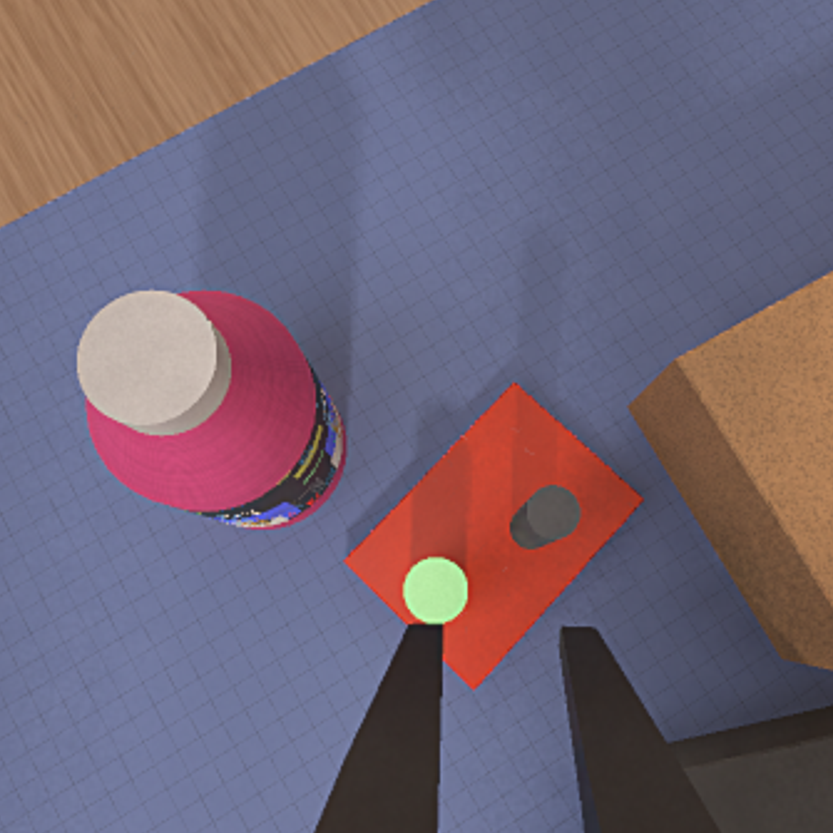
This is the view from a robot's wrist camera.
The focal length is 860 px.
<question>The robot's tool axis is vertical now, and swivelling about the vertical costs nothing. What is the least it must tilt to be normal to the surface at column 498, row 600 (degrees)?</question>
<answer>About 0 degrees.</answer>
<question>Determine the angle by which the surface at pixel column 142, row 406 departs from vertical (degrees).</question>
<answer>About 90 degrees.</answer>
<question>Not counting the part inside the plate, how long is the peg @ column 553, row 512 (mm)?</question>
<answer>About 64mm.</answer>
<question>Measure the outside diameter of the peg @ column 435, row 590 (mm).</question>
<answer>About 19mm.</answer>
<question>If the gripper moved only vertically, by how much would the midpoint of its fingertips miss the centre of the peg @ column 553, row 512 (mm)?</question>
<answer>About 34mm.</answer>
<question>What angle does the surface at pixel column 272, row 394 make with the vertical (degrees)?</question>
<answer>About 32 degrees.</answer>
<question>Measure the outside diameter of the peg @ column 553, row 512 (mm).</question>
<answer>About 15mm.</answer>
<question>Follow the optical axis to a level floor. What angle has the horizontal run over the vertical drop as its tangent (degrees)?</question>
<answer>About 11 degrees.</answer>
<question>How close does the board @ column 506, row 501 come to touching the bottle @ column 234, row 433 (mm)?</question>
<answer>About 20mm.</answer>
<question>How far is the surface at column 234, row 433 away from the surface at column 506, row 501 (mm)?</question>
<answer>About 119mm.</answer>
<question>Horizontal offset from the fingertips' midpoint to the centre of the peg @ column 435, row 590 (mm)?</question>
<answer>About 16mm.</answer>
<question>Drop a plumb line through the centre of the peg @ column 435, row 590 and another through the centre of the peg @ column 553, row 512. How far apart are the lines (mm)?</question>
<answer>About 38mm.</answer>
